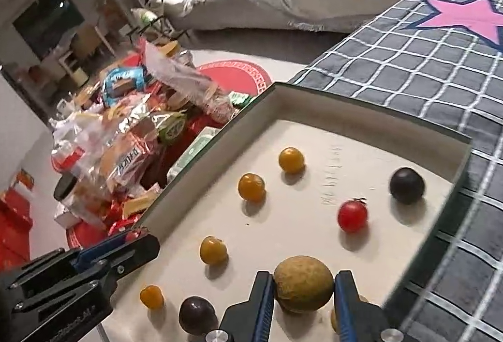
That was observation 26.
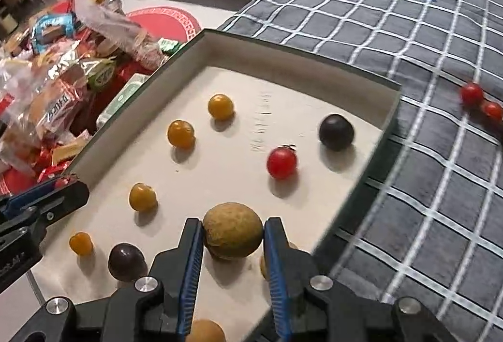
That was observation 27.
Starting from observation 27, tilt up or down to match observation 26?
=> up
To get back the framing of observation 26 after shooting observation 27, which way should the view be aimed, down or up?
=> up
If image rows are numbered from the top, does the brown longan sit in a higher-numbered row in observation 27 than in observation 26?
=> no
